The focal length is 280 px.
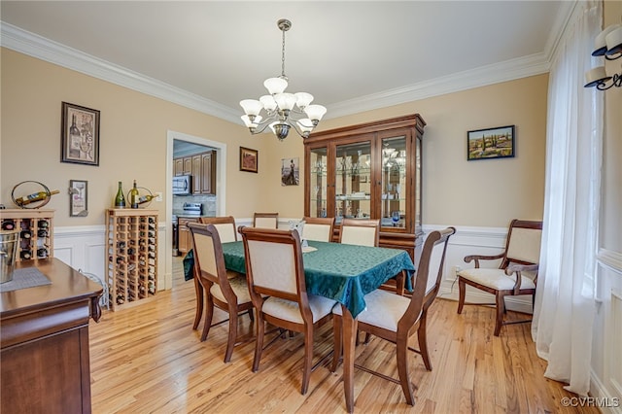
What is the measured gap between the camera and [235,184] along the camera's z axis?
445cm

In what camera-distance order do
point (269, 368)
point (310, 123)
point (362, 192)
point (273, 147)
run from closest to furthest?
1. point (269, 368)
2. point (310, 123)
3. point (362, 192)
4. point (273, 147)

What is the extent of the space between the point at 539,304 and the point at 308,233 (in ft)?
7.05

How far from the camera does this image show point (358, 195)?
11.7 ft

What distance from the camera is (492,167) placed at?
3023mm

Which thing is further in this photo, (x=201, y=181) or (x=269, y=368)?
(x=201, y=181)

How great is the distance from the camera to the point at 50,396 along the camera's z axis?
906 mm

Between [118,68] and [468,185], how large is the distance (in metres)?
4.12

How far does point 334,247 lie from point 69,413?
1866mm

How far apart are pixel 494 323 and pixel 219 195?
3807 mm

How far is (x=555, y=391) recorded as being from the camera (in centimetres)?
167

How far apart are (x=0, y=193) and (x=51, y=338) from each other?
240cm

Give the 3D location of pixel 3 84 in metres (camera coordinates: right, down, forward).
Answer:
(-2.65, -1.06, 2.39)

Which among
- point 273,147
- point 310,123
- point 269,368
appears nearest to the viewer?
point 269,368

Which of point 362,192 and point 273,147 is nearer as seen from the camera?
point 362,192

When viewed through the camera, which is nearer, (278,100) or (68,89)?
(278,100)

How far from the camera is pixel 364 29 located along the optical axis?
2.34m

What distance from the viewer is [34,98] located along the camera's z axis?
2.55 m

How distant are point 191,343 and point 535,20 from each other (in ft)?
12.5

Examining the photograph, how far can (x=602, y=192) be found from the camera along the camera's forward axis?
62.6 inches

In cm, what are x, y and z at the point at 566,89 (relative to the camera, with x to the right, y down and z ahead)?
(192, -88, 209)

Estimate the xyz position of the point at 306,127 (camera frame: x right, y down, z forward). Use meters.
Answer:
(-0.04, -0.70, 2.43)

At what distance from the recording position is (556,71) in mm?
2338
